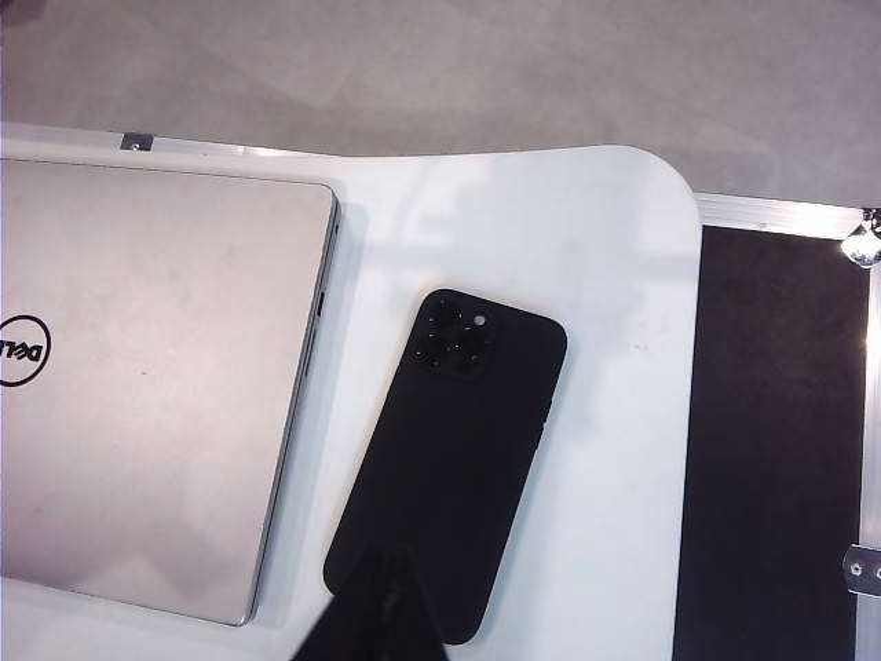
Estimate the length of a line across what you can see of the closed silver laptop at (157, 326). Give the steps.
Actual size ≈ 22.9 cm
Edges: (134, 604), (171, 173)
Apparent size = √((171 - 134)² + (604 - 173)²) = 433 px
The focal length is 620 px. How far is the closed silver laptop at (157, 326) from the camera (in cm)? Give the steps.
Depth = focal length · actual size / apparent size = 620 · 22.9 / 433 = 32.8 cm
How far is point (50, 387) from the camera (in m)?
0.337
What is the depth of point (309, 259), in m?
0.335
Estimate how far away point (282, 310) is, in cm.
32.9
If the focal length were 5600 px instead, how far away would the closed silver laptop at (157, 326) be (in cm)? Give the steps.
Depth = focal length · actual size / apparent size = 5600 · 22.9 / 433 = 296.2 cm
